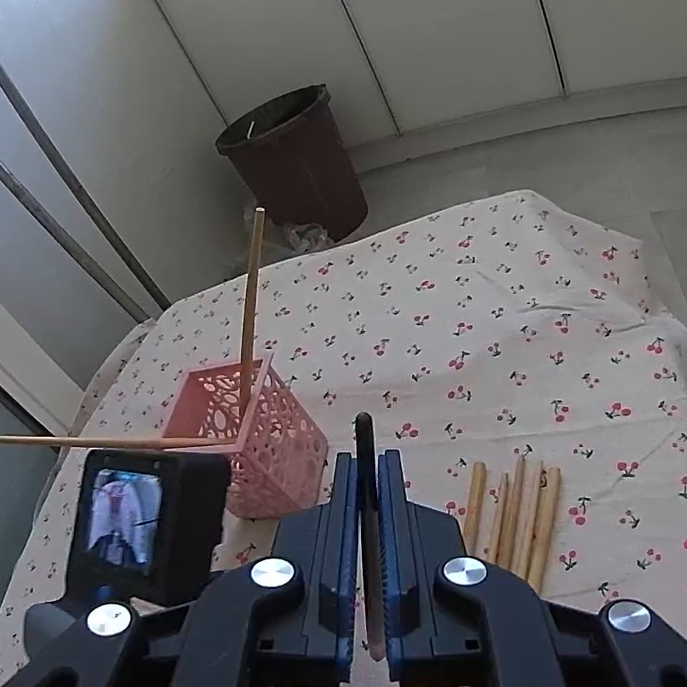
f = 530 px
Question: To move the cloth at [493, 330] closer to the middle of the picture, which way would it have to go, left or right?
Answer: left

Question: If the camera pans right, does the cloth at [493, 330] leave the frame later or earlier than whatever is at the centre right now?
Answer: later

